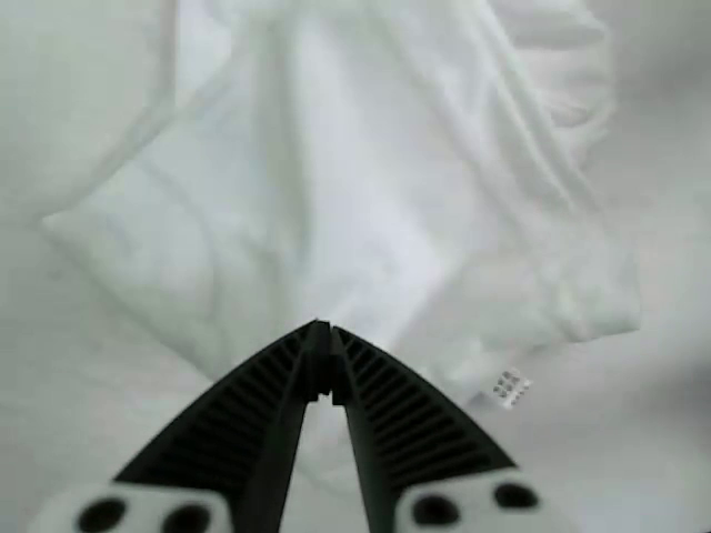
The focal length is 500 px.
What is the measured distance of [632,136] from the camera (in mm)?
174

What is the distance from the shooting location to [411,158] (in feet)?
0.58

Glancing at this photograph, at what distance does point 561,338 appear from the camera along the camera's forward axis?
0.665ft

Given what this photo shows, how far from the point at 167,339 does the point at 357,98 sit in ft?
0.40

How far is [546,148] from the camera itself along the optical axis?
0.17m

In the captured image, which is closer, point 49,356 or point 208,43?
point 208,43

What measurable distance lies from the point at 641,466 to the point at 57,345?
0.853 ft

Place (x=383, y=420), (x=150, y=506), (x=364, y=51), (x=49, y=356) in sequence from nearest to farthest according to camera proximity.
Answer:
1. (x=150, y=506)
2. (x=383, y=420)
3. (x=364, y=51)
4. (x=49, y=356)

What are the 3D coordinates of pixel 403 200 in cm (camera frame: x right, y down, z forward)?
(1.7, -2.4, 18.3)

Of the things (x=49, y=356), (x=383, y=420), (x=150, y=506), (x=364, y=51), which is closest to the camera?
(x=150, y=506)

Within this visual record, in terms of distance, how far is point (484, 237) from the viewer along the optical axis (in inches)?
7.43

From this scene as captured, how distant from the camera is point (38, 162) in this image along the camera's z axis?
0.18 metres

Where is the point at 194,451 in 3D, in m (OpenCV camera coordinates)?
(-0.028, 0.032, 0.086)

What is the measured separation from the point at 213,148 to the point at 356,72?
56 mm

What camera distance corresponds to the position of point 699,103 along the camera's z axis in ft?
0.55

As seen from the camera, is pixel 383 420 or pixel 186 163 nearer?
pixel 383 420

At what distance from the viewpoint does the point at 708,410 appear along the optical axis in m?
0.22

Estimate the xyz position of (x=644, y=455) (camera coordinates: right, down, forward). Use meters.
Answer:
(0.130, 0.085, 0.226)

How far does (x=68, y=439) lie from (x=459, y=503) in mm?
214

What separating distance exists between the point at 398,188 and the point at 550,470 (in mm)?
150

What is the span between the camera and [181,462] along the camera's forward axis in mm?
84

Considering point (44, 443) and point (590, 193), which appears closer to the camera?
point (590, 193)

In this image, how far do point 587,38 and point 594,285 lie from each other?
0.292 feet
